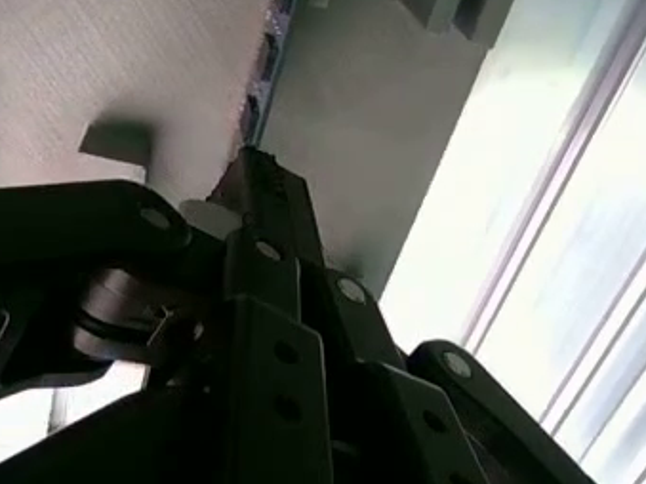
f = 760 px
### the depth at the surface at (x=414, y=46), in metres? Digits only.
0.184

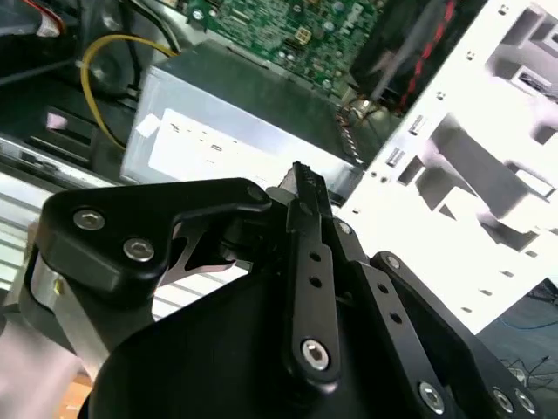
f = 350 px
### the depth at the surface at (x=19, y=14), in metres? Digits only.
0.259

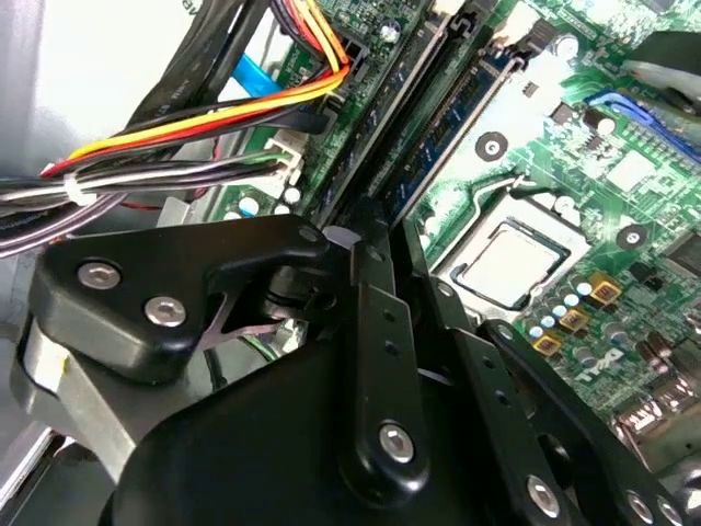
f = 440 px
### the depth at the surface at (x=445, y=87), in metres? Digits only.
0.145

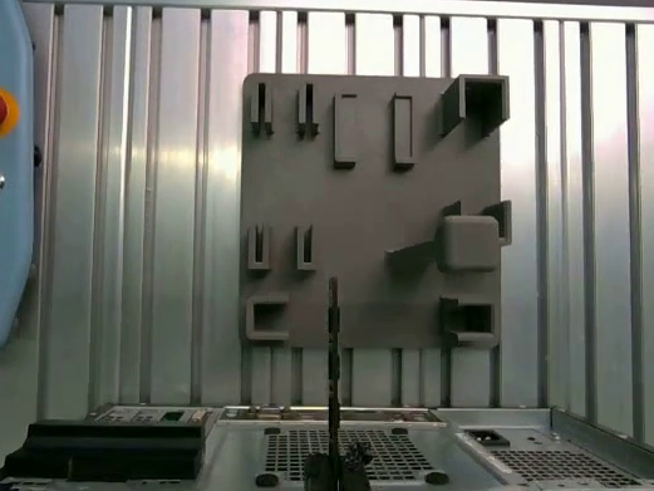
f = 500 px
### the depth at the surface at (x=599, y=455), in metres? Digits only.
0.322

